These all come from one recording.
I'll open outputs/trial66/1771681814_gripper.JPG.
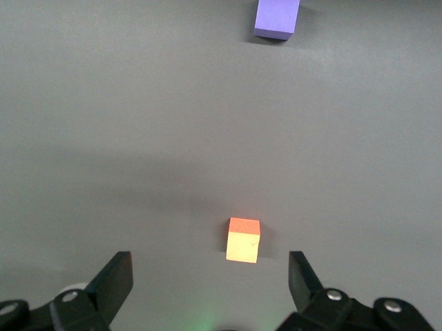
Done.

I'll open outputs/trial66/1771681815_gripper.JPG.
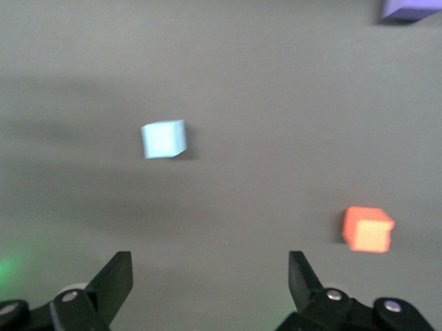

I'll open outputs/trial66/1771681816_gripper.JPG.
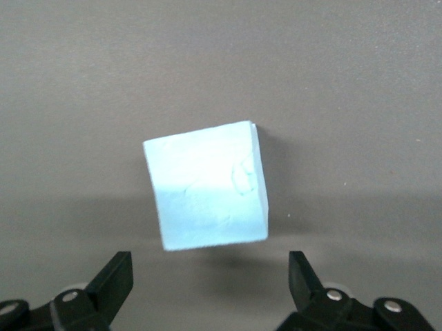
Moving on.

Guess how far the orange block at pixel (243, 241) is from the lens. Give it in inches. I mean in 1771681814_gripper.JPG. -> 19.9 in
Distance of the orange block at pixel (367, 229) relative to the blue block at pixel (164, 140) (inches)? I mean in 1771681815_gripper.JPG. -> 16.2 in
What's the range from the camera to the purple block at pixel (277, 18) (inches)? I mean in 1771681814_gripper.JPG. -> 16.2 in
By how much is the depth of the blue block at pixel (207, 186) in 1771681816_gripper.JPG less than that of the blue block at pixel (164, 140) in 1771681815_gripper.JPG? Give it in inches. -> 14.2 in
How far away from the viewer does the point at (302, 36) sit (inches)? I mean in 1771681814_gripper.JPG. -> 18.2 in
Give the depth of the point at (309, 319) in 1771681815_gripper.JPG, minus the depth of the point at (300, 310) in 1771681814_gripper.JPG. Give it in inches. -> -1.6 in
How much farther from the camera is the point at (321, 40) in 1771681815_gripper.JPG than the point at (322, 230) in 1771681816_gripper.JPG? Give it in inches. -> 11.3 in
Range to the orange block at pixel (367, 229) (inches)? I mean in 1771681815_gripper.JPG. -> 19.2 in
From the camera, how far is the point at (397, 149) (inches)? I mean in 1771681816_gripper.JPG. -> 7.0 in
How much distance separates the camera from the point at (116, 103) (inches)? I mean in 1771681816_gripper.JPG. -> 7.8 in
